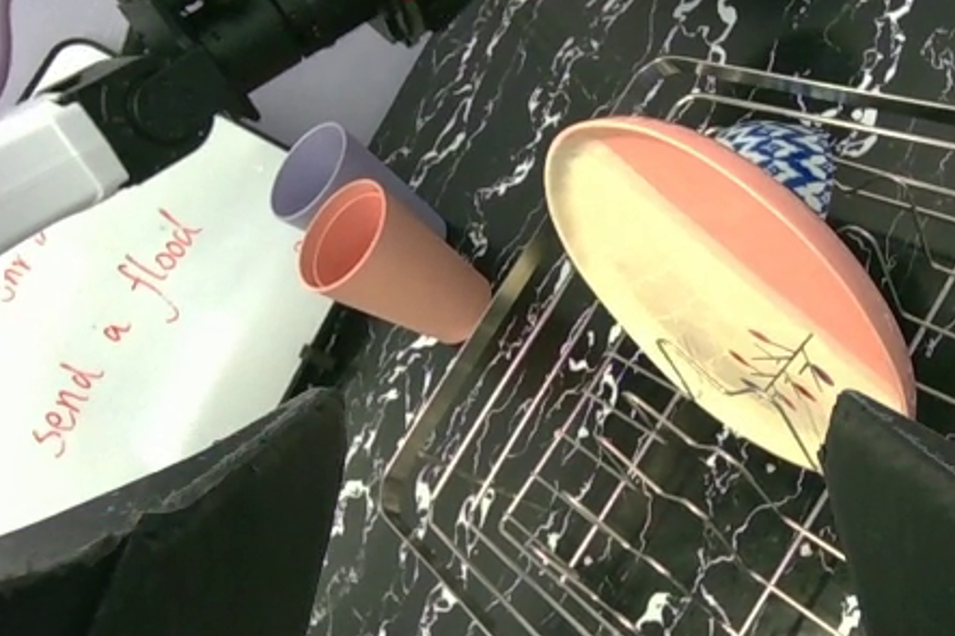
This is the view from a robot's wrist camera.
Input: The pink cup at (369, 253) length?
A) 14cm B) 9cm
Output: A)
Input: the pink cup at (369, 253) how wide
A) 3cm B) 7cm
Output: B)
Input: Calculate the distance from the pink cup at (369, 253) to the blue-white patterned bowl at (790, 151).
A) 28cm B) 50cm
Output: A)
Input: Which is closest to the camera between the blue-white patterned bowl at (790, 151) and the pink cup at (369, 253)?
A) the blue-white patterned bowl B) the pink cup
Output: A)
